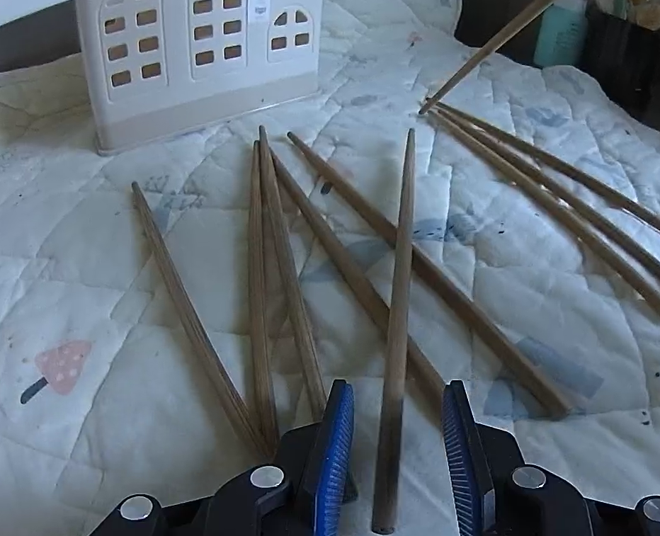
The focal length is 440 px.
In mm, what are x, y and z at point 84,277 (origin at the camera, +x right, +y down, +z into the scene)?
(-118, 4, 185)

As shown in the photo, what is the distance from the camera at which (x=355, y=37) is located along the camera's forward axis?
0.47 metres

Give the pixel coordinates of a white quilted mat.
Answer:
[6, 265]

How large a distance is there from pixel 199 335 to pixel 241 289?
3.1 cm

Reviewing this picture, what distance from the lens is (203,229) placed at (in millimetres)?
211

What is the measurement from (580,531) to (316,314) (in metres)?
0.13

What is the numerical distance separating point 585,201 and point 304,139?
0.614 feet

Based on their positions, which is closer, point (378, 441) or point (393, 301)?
point (378, 441)

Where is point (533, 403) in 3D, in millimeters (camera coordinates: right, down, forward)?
(71, 48, 137)

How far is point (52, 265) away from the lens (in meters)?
0.19

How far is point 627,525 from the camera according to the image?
56 mm

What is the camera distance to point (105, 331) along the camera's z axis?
0.532ft

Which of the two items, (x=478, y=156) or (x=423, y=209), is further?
(x=478, y=156)

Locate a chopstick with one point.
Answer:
(544, 3)

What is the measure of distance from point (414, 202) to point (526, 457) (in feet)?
0.48

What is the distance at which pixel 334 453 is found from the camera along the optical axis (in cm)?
8.7

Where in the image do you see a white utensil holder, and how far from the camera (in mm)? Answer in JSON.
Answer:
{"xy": [197, 39], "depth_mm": 265}

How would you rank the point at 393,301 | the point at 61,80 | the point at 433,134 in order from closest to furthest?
the point at 393,301 < the point at 433,134 < the point at 61,80

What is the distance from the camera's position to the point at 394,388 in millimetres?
134

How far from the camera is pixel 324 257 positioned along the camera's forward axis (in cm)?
19.5
